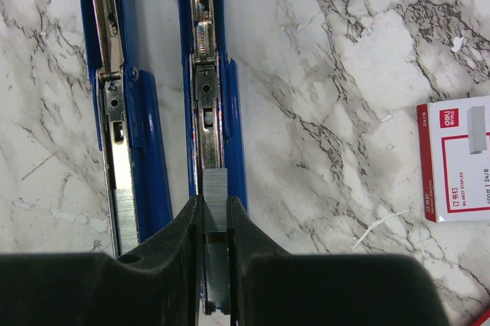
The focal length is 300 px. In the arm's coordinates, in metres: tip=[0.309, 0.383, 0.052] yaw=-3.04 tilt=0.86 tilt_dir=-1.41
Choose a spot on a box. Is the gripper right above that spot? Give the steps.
Box: at (462, 143)
Where the gripper would land: (224, 193)
Gap right in the image ~ 0.134 m
Gap up in the image ~ 0.029 m
Image right, in the arm's axes = (cos(yaw), sin(yaw)) = (cos(-3.04), sin(-3.04)) = (-0.995, -0.101)
Image up, in the arm's axes = (-sin(yaw), cos(yaw)) = (0.101, -0.995)
Move = gap right * image right + gap up * image up = 0.134 * (-0.995, -0.101) + 0.029 * (0.101, -0.995) = (-0.130, -0.042) m
Goal = tip + move = (0.309, 0.383) + (-0.130, -0.042) = (0.179, 0.341) m
Distance to move = sqrt((-0.130)**2 + (-0.042)**2) = 0.137 m
Lined up (within 0.02 m)? 0.137 >= 0.02, so no
